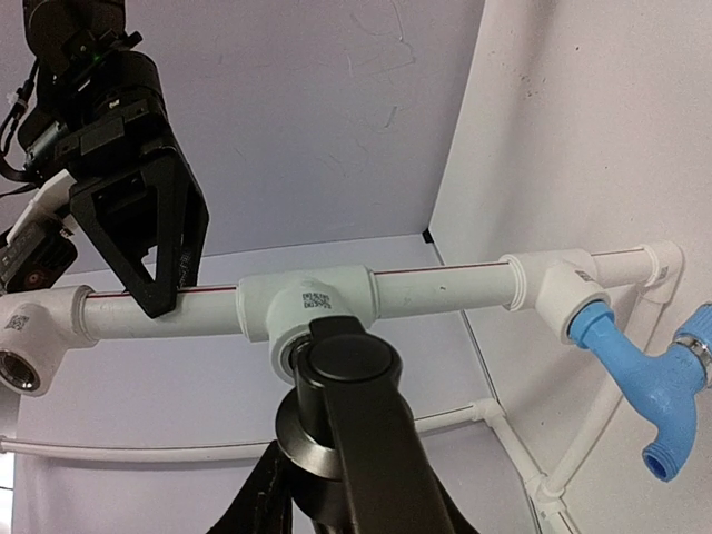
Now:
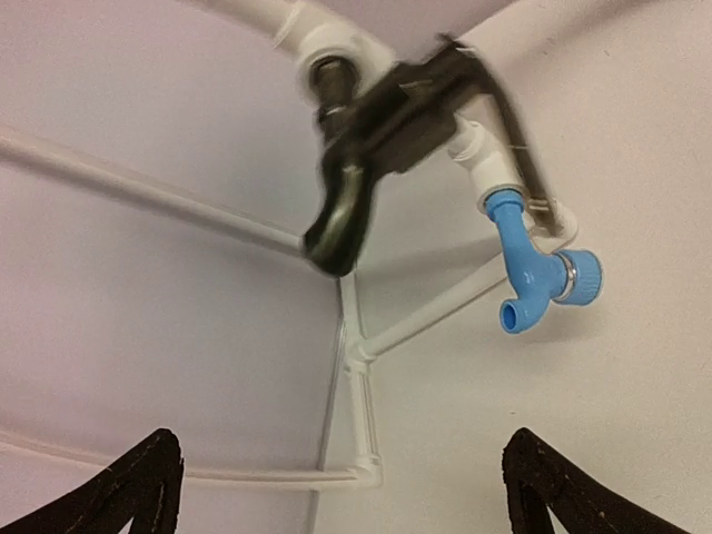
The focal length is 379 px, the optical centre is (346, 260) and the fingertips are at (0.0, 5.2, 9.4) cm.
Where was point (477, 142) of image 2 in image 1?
[520, 278]
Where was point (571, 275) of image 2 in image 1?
[704, 355]
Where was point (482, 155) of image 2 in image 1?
[534, 285]
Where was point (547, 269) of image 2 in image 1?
[676, 374]
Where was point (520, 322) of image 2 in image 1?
[670, 468]
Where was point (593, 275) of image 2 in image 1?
out of view
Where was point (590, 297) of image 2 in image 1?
out of view
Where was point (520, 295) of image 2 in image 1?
[659, 428]
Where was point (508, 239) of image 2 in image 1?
[615, 365]
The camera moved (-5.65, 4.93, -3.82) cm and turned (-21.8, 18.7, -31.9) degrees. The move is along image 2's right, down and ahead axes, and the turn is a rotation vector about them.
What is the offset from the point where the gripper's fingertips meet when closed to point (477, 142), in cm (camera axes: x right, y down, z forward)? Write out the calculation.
Same point in image 1: (520, 278)
Lens distortion: small
Corrected for the turn = (520, 278) rotated by (21.8, -18.7, 31.9) degrees = (397, 193)
Parallax in x = 397 - 477 = -80 px
Pixels from centre = 397 - 346 = 51 px
Depth = (focal length * move right - pixels from centre * move ahead) / parallax = (379 * (-5.65) - 51 * (-3.82)) / (-80) = (-2141.35 - (-194.82)) / (-80) = -1946.53 / (-80) = 24.3 cm
Right of the camera: about 9.0 cm
Down from the camera: about -8.1 cm
Offset = (right, down, depth) - fingertips = (9.0, -8.1, 24.3) - (0.0, 5.2, 9.4) = (9.0, -13.3, 14.9) cm
Would closing now pinch that exact spot? no
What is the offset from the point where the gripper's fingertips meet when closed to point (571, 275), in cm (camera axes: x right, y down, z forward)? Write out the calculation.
Same point in image 1: (704, 355)
Lens distortion: too large to triangulate
Estimated depth: about 20.2 cm
Right of the camera: about 13.6 cm
Down from the camera: about 0.9 cm
Offset = (right, down, depth) - fingertips = (13.6, 0.9, 20.2) - (0.0, 5.2, 9.4) = (13.6, -4.3, 10.8) cm
Would closing now pinch that exact spot? no
